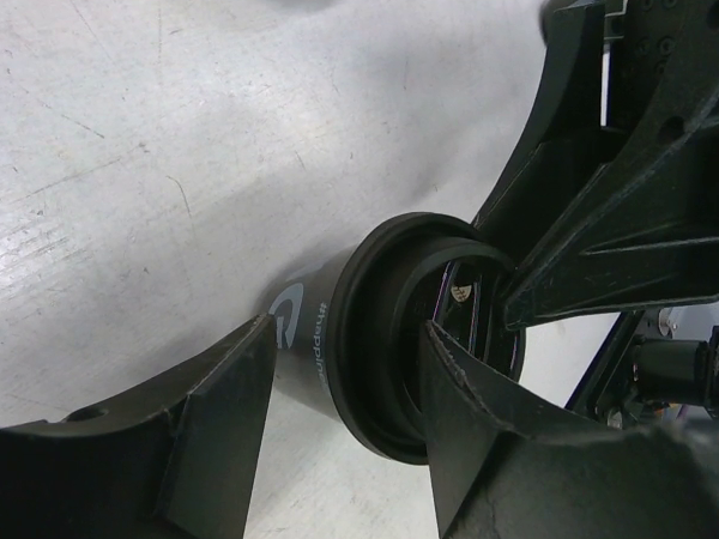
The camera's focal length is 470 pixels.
**Question:** In terms of distance from the camera, does pixel <429, 67> exceed pixel <2, 24>? Reply YES or NO.
**Answer:** YES.

**Question:** Estimate depth: pixel <182, 319>.
**Answer:** Around 0.209 metres.

**Question:** pixel <320, 461> further from lens than pixel <37, 198>
Reply YES or NO.
**Answer:** YES.

**Question:** What depth does the camera see pixel <536, 209> at?
**Answer:** Close to 0.202 metres.

